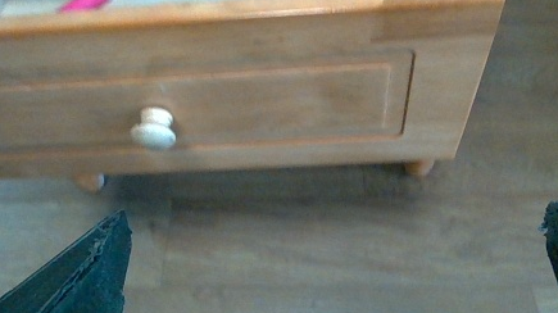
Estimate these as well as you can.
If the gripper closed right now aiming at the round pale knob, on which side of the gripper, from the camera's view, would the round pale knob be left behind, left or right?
Left.
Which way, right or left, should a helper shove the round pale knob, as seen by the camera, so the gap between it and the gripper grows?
Left.
